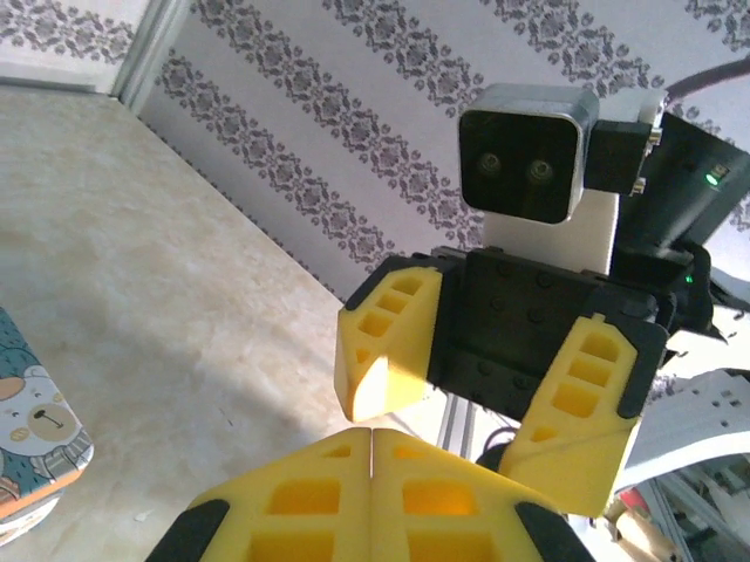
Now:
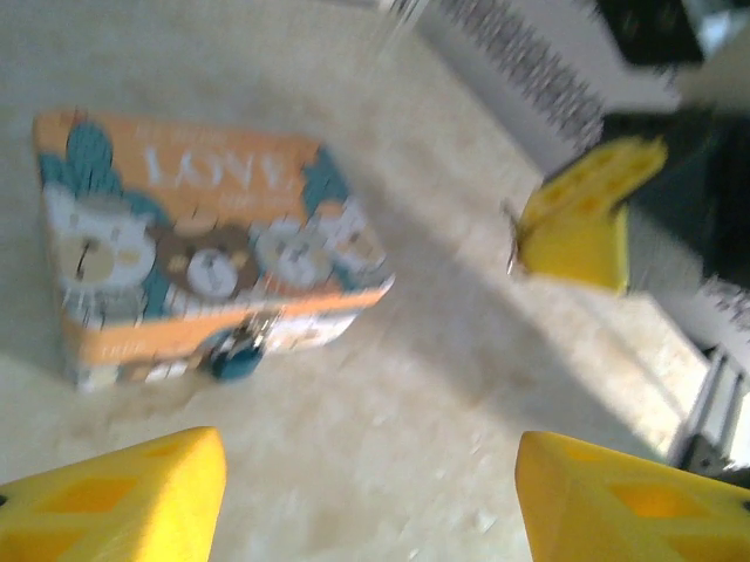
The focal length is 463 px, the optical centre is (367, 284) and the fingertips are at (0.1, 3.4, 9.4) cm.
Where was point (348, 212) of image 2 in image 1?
[30, 385]
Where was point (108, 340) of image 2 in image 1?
out of view
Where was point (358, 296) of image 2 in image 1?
[47, 486]
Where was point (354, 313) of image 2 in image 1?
[54, 497]
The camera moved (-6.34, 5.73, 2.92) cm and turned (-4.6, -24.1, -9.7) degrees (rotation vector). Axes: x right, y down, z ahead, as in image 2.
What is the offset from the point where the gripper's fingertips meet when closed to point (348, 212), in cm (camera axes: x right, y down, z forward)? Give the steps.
In image 1: (30, 385)
Lens distortion: small
With the camera's turn undone = (30, 385) rotated by (4.6, 24.1, 9.7) degrees = (264, 299)
Parallax in y = 299 - 212 = 87 px
Pixels from centre = 299 - 284 = 15 px
Depth = (focal length · move down - pixels from centre · move ahead) / parallax = (463 · 5.73 - 15 · 2.92) / 87 = (2652.99 - 43.8) / 87 = 2609.19 / 87 = 30.0 cm
Right of the camera = (x - centre x) · depth / focal length = (348 - 367) · 30.0 / 463 = -1.2 cm
Down from the camera = (y - centre y) · depth / focal length = (212 - 284) · 30.0 / 463 = -4.7 cm
Offset = (right, down, depth) - fingertips = (-1.2, -4.7, 30.0) - (0.1, 3.4, 9.4) = (-1.3, -8.1, 20.6) cm
Between the fingers? no
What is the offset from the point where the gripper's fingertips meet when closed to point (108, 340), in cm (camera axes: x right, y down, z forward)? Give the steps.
In image 1: out of view, so can't triangulate
Depth ≈ 19.5 cm
Right of the camera = (x - centre x) · depth / focal length = (108 - 367) · 19.5 / 463 = -10.9 cm
Down from the camera = (y - centre y) · depth / focal length = (340 - 284) · 19.5 / 463 = 2.4 cm
Offset = (right, down, depth) - fingertips = (-10.9, 2.4, 19.5) - (0.1, 3.4, 9.4) = (-11.0, -1.0, 10.1) cm
Between the fingers? no
